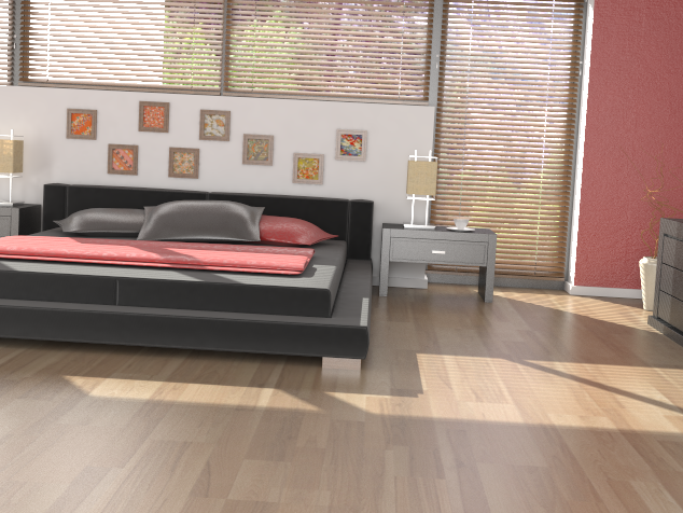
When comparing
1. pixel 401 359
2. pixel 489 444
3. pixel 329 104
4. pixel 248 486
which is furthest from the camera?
pixel 329 104

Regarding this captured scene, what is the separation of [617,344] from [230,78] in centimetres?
322

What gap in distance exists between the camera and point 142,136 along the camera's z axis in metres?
6.31

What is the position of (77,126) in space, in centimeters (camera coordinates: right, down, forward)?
(-176, -87, 632)

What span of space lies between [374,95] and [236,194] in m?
1.20

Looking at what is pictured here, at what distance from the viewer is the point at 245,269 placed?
4368mm

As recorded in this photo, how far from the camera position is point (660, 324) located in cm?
519

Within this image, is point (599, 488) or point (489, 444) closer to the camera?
point (599, 488)

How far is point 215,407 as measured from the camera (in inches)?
130

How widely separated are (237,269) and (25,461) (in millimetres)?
1811

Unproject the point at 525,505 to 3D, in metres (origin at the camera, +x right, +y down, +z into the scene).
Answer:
(0.48, 0.66, 2.54)

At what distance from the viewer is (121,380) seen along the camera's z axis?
141 inches

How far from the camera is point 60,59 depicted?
6.56 meters

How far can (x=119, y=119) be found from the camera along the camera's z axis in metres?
6.31

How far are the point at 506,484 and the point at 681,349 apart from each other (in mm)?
2387

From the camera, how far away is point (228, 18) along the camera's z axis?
6523 mm

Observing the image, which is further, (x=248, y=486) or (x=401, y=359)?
(x=401, y=359)

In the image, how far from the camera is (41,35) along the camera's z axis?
6533mm

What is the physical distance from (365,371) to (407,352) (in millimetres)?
441

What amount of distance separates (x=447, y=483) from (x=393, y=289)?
3.58 m

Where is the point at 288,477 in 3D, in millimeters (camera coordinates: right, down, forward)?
(-147, 610, 2656)

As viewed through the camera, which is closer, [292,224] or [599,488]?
[599,488]

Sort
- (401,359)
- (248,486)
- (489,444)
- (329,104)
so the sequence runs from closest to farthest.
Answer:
(248,486) < (489,444) < (401,359) < (329,104)
